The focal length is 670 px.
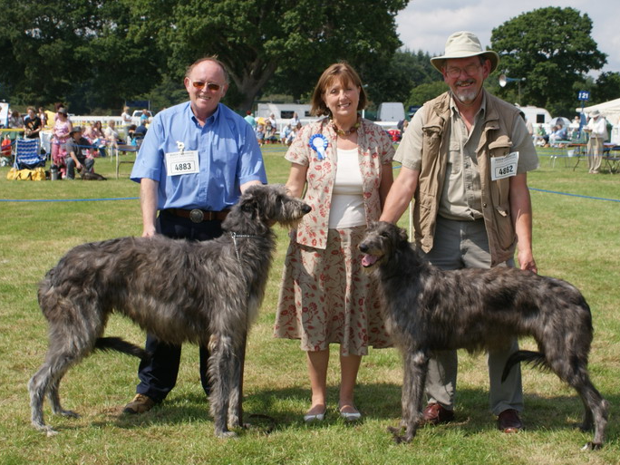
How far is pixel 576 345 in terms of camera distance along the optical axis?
4072 millimetres

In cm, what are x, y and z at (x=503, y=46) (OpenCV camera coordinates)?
(2249, -2160, 7747)

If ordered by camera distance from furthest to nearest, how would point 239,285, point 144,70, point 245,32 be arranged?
point 144,70, point 245,32, point 239,285

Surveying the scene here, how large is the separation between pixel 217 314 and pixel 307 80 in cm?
6159

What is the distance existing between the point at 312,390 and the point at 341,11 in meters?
45.6

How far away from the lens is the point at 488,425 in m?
4.63

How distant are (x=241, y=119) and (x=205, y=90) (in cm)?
38

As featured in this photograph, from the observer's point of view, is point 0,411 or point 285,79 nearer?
point 0,411

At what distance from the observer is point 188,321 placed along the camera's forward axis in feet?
14.4

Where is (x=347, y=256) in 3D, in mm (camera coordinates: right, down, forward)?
(256, 166, 4538)

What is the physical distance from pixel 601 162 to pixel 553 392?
20.9 meters

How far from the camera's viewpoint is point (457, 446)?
4.23 m

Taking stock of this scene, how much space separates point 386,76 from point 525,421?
71859mm

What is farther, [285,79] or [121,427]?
[285,79]

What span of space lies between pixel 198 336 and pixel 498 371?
2.09m

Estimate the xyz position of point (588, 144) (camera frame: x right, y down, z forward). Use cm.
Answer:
(976, -308, 2334)

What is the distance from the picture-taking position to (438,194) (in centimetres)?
445

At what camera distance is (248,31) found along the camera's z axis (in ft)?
150

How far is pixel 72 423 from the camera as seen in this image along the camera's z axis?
4.54 meters

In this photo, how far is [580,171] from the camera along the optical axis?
23259 mm

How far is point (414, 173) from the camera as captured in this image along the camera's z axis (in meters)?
4.50

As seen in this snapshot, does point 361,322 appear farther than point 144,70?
No

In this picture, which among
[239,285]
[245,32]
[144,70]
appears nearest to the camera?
[239,285]
